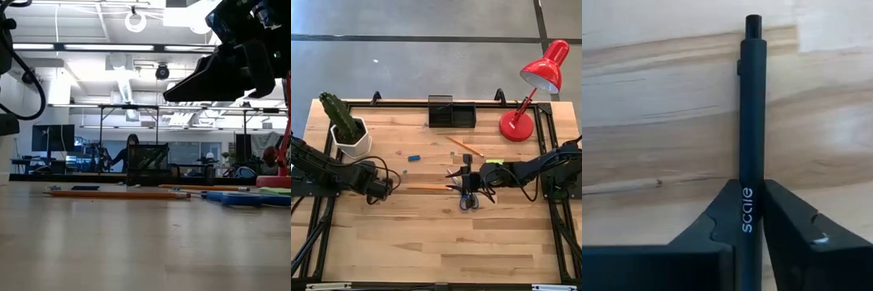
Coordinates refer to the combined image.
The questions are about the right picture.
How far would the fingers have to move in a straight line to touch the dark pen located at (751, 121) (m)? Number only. 0.031
